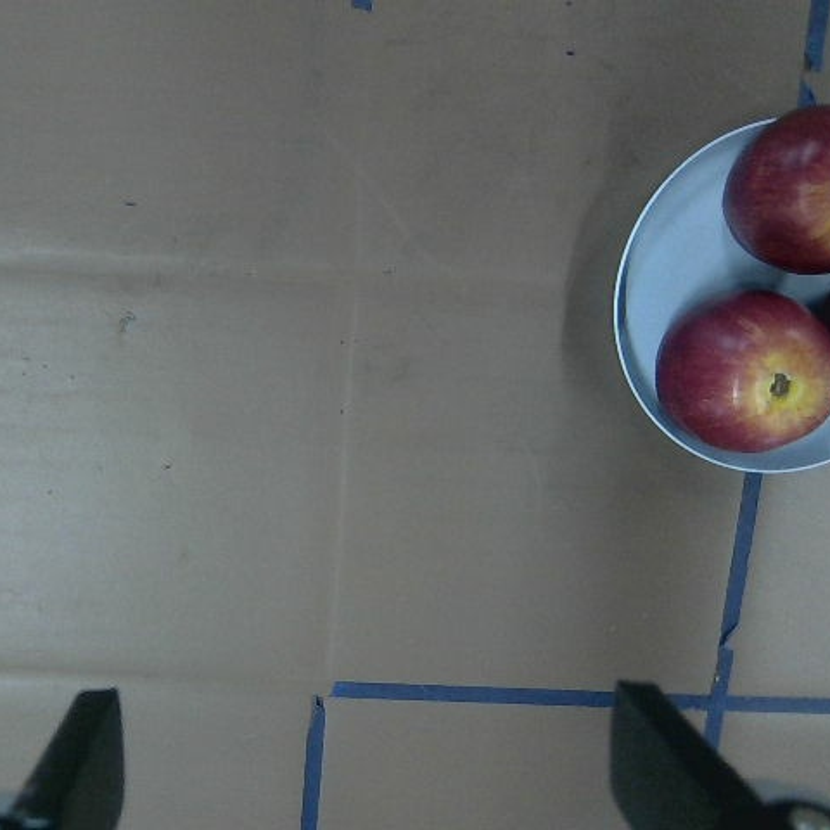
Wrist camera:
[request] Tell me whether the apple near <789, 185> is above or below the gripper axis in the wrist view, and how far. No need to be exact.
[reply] Up 14 centimetres.
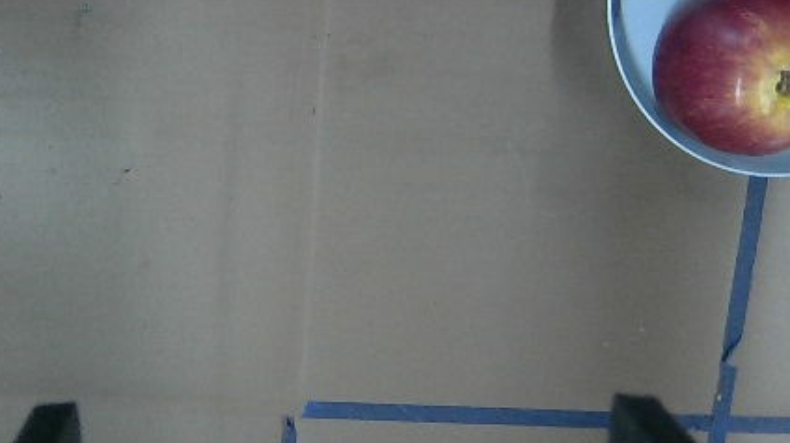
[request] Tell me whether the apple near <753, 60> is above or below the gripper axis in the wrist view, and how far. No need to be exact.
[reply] Up 6 centimetres.
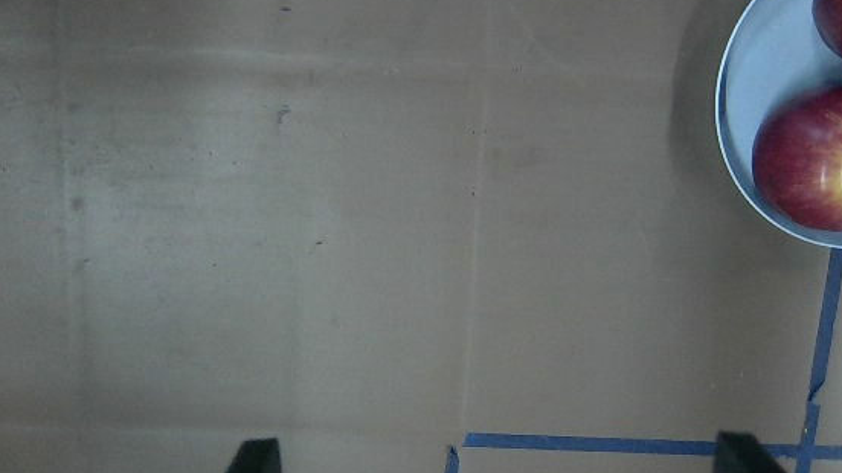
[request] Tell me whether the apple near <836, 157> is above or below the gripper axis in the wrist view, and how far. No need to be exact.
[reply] Up 6 centimetres.
